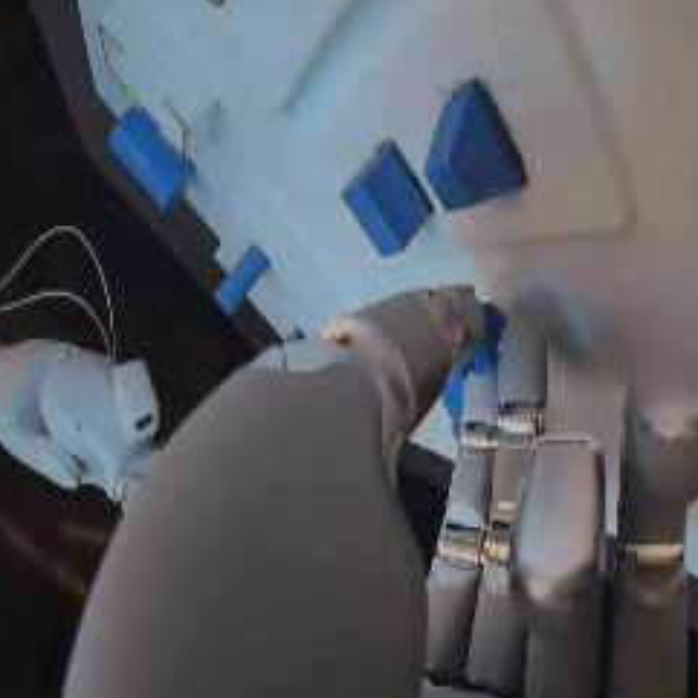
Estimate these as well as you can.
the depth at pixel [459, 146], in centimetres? Roughly 7.9 cm.
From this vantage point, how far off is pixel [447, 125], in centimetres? That's 8.1 cm.
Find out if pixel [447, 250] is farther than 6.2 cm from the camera Yes
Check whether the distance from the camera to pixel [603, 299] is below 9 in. Yes
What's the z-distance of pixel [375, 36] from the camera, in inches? That's 3.7 in.
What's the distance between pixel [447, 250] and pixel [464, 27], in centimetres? Around 6.4 cm.
